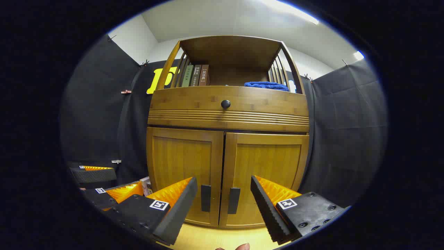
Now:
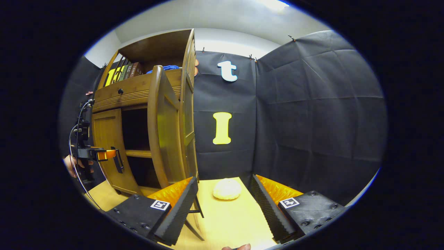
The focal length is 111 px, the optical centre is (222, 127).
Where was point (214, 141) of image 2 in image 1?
hidden
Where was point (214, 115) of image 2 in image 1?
hidden
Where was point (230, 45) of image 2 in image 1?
hidden
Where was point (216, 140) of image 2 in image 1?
hidden
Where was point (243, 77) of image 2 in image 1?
hidden
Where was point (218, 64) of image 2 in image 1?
hidden
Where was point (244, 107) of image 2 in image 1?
hidden
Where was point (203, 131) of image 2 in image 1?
hidden
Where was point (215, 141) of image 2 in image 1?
hidden
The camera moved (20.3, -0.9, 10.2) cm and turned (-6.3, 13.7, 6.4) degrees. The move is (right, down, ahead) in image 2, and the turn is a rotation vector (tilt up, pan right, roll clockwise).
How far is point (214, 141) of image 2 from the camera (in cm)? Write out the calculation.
In image 1: hidden, so can't triangulate
Depth by eye ≈ 89.5 cm
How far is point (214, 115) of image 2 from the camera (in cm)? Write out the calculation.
In image 1: hidden, so can't triangulate
Depth by eye ≈ 90.1 cm
